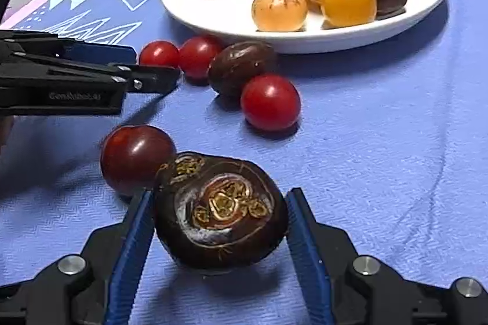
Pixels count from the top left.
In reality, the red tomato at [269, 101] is 3.2 centimeters wide.
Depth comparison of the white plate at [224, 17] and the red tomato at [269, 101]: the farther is the white plate.
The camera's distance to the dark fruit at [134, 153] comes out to 17.1 centimeters.
